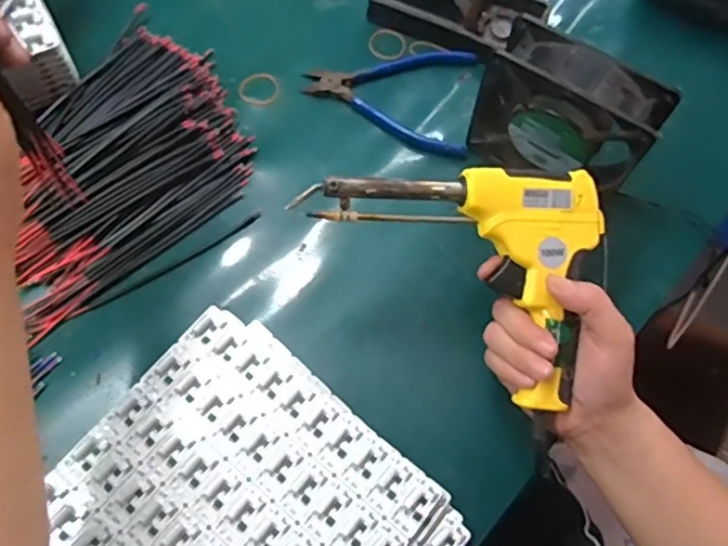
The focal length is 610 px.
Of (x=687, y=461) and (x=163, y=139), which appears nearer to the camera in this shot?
(x=687, y=461)

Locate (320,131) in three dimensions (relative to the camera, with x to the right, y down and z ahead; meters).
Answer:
(-0.036, -0.118, 0.504)

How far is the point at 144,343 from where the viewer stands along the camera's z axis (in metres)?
0.432

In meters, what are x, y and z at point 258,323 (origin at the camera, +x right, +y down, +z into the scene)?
(-0.075, 0.036, 0.433)

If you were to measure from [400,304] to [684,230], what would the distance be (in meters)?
0.235

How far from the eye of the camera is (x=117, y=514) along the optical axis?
0.365 metres

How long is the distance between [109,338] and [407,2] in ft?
1.233

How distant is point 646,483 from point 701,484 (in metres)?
0.037

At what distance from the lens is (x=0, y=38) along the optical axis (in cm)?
28.0

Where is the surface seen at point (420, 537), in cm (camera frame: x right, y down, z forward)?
(3.4, 16.1, 37.1)

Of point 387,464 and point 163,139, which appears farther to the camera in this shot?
point 163,139

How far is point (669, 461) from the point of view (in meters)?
0.378

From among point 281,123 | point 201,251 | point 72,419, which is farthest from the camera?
point 281,123

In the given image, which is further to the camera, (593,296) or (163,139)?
(163,139)

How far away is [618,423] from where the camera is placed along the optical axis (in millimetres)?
375

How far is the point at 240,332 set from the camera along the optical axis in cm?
41.4

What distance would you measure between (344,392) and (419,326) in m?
0.074

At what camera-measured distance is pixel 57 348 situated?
0.428m

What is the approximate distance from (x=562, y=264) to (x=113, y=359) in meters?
0.310

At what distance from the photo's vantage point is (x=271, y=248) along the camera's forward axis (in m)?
0.465

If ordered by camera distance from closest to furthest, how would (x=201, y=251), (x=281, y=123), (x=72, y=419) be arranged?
(x=72, y=419), (x=201, y=251), (x=281, y=123)

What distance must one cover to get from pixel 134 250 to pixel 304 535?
0.791ft

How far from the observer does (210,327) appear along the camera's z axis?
0.412m
